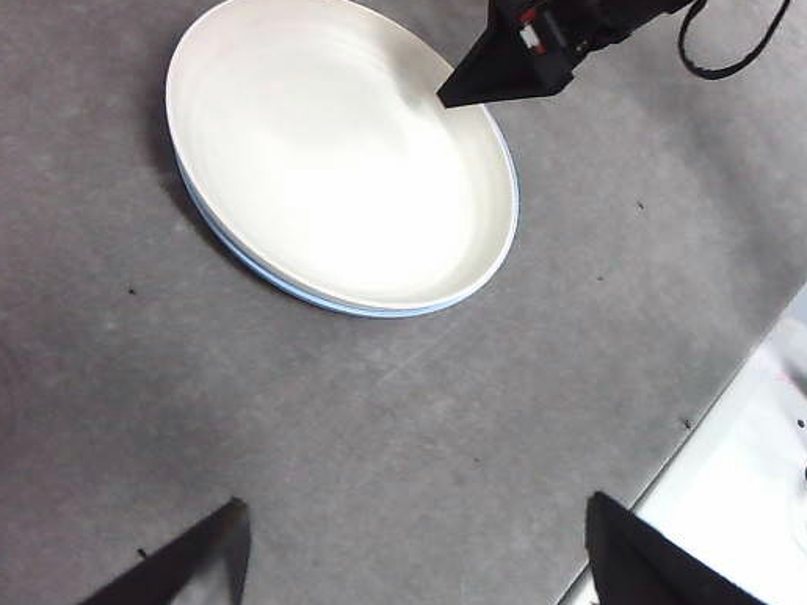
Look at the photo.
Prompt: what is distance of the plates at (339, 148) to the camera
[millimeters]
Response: around 420 millimeters

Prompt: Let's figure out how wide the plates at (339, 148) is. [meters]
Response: around 0.207 meters

